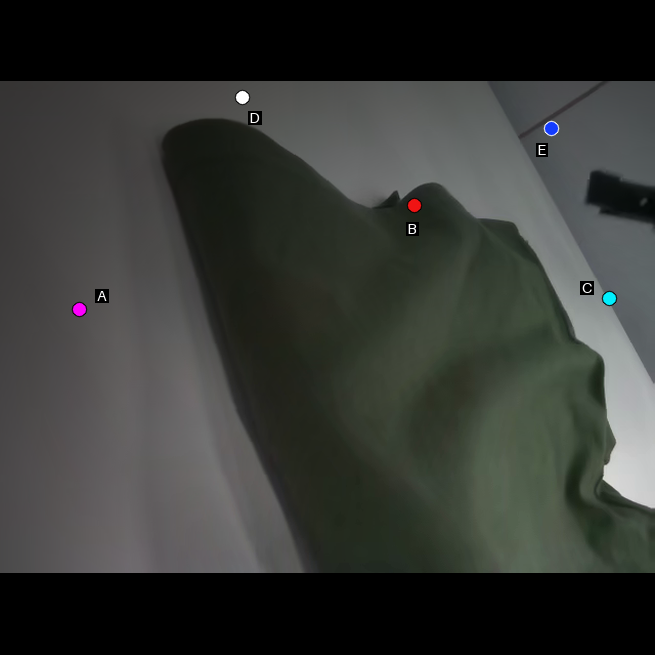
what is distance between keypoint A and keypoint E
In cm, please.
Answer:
70 cm
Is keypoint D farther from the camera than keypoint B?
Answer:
No
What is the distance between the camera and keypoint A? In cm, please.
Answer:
19 cm
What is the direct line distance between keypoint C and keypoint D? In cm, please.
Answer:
60 cm
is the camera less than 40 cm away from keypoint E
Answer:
No
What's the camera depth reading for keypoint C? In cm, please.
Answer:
76 cm
